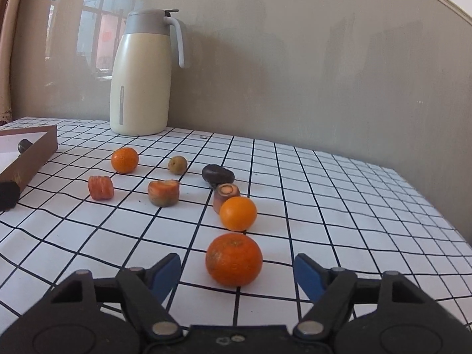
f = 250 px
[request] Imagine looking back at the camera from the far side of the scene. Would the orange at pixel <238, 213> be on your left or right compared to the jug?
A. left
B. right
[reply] A
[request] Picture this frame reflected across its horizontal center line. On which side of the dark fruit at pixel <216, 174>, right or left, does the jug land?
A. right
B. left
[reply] B
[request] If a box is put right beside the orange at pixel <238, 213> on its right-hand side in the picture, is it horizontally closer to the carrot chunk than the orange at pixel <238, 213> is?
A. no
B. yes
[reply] A
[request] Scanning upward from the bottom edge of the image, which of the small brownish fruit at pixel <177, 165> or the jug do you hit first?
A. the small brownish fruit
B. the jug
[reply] A
